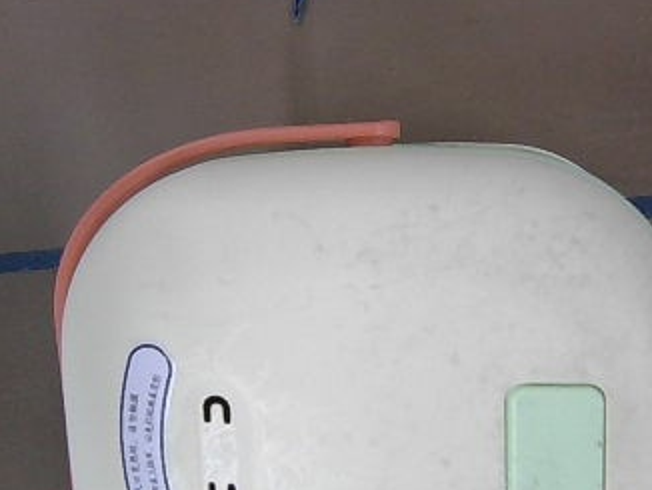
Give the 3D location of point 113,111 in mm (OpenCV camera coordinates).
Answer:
(-102, -64, 453)

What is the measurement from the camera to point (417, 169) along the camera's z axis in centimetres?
25.0

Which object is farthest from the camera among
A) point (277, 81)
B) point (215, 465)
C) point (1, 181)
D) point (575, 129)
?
point (1, 181)

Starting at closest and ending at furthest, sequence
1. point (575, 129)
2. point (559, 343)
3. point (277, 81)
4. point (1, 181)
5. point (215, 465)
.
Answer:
point (559, 343)
point (215, 465)
point (575, 129)
point (277, 81)
point (1, 181)

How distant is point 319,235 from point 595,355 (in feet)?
0.260

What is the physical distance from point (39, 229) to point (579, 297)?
1.038ft

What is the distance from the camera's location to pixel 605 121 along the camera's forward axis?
40.0cm

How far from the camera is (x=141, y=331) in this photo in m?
0.263

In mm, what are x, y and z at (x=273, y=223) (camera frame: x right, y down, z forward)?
(-14, -6, 253)

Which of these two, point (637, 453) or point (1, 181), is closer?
point (637, 453)

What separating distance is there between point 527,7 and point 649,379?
0.213m

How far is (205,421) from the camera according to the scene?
261 millimetres

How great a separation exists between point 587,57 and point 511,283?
0.194m

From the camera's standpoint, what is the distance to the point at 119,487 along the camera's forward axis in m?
0.272

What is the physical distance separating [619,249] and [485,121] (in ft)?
0.600

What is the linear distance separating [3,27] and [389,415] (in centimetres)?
31.3

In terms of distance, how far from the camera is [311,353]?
251 millimetres

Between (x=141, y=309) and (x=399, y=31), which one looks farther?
(x=399, y=31)

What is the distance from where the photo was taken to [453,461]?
0.809ft

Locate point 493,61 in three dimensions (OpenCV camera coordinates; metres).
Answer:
(0.073, -0.081, 0.407)

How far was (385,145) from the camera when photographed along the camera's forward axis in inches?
11.46

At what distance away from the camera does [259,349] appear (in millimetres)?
254

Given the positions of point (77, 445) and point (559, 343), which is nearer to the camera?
point (559, 343)
